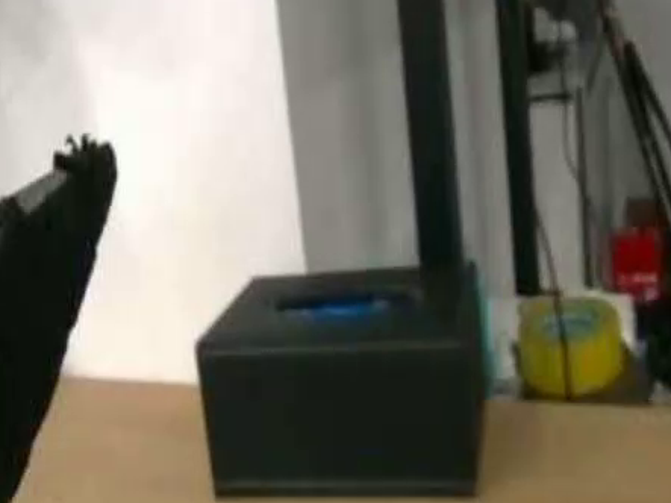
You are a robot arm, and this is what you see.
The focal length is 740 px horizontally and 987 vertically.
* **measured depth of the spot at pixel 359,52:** 30.9 inches.
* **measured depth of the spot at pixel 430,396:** 20.4 inches.
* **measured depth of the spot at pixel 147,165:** 28.9 inches.
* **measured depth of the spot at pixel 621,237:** 98.1 inches.
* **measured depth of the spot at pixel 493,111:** 50.6 inches.
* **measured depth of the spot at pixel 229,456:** 22.2 inches.
